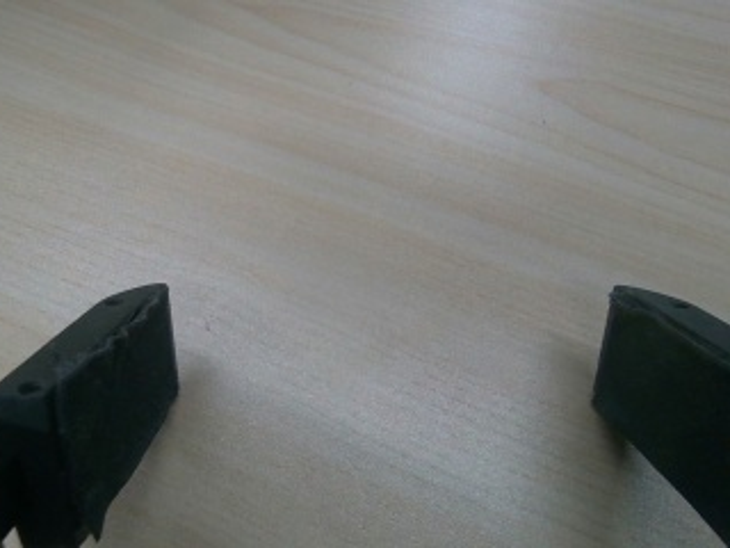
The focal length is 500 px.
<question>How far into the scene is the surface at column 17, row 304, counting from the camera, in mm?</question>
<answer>107 mm</answer>
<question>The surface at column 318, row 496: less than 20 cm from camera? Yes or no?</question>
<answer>yes</answer>
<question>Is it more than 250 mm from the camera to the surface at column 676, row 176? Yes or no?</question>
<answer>no</answer>
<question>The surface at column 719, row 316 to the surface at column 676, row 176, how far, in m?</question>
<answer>0.039 m</answer>
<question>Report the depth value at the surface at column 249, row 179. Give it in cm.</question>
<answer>12.6 cm</answer>
